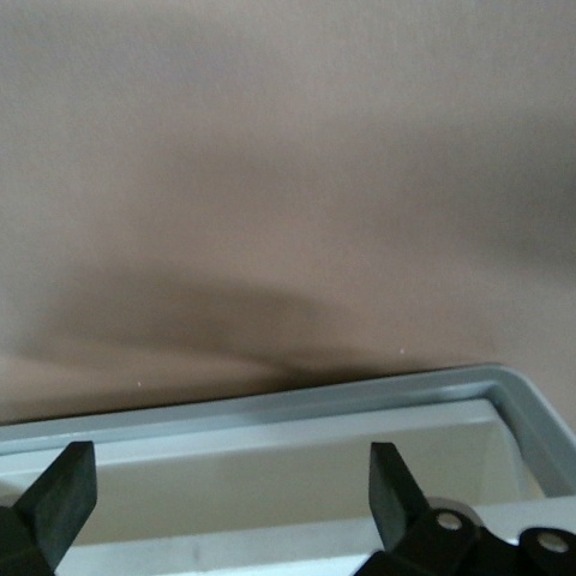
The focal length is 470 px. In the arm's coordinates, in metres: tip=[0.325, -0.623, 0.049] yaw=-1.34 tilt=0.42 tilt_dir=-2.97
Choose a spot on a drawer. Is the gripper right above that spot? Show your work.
Drawer: pixel (234, 450)
Going straight down, the gripper lands at: (232, 468)
Offset right in the image ~ -0.002 m
Offset up in the image ~ -0.023 m, ignoring height (the point only appears above the landing spot because of the viewpoint)
Image right, in the arm's axes = (cos(yaw), sin(yaw)) = (cos(-1.34), sin(-1.34)) = (0.229, -0.973)
Image up, in the arm's axes = (-sin(yaw), cos(yaw)) = (0.973, 0.229)
Move = offset right * image right + offset up * image up = -0.002 * (0.229, -0.973) + (-0.023) * (0.973, 0.229) = (-0.023, -0.003) m
Goal = tip + move = (0.325, -0.623) + (-0.023, -0.003) = (0.302, -0.626) m
Length of the move = sqrt((-0.023)**2 + (-0.003)**2) = 0.023 m
Lined up (within 0.02 m)? 0.023 >= 0.02, so no
